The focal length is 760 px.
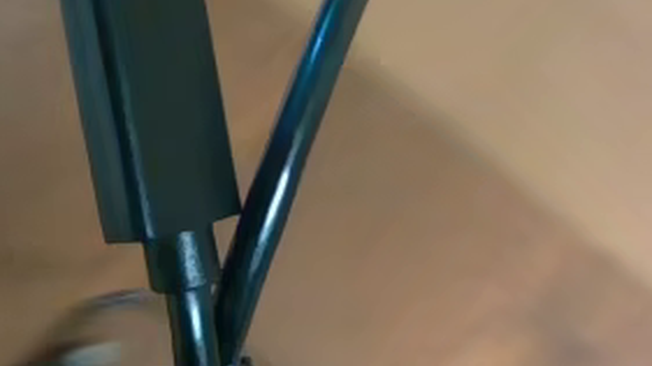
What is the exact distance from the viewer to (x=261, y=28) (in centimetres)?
54.1

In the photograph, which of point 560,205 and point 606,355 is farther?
point 560,205

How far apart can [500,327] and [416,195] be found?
0.096m

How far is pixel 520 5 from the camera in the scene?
46.0 cm

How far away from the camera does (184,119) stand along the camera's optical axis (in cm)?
9.1

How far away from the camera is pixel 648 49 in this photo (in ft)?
1.426

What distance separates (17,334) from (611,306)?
1.182 ft

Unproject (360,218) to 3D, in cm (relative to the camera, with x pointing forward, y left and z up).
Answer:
(48.3, -1.9, -2.2)

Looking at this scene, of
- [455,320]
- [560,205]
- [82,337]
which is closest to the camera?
[82,337]

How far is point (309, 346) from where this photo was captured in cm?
42.5

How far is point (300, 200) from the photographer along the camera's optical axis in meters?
0.477

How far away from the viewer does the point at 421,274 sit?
475 mm

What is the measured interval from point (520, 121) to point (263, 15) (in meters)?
0.191

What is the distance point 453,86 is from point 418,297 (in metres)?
0.146

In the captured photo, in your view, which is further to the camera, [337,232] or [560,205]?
[560,205]

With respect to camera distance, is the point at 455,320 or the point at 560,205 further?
the point at 560,205

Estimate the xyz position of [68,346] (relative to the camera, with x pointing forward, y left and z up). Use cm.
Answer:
(37.9, 13.5, -8.6)

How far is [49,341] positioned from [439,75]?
304 mm

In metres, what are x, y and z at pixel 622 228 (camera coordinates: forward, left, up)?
(0.511, -0.182, -0.028)

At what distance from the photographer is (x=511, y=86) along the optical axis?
0.495 m

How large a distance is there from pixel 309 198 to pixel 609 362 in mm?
201

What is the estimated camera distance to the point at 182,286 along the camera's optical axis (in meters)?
0.088

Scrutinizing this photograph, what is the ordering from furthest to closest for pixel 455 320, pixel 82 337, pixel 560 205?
pixel 560 205 > pixel 455 320 > pixel 82 337
